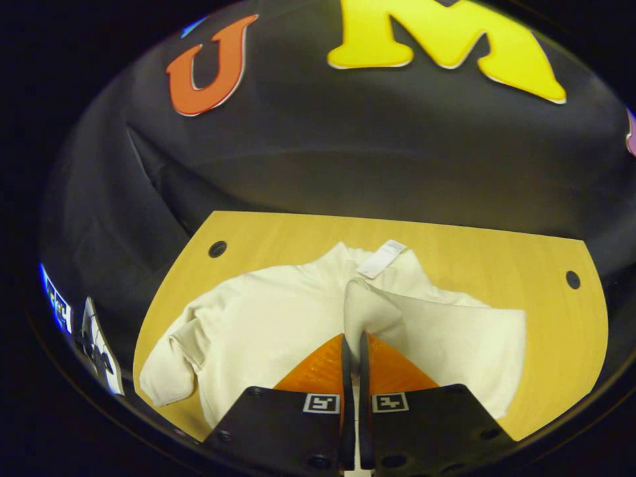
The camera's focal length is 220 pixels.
pixel <389, 91> or the wooden tabletop located at <493, 252> in front ... pixel <389, 91>
distance from pixel <389, 91> to the wooden tabletop located at <493, 252> ... 0.386 m
farther one between pixel <377, 207> and pixel <495, 323> ... pixel <377, 207>
distance between pixel <309, 363> and pixel <413, 309> ... 0.207 m
depth separation pixel <309, 363> to pixel <515, 130> ... 0.076 m
direct distance pixel <377, 207>–pixel <495, 323> ... 0.342 m
pixel <413, 309> vs pixel <211, 143> nearer ... pixel <413, 309>
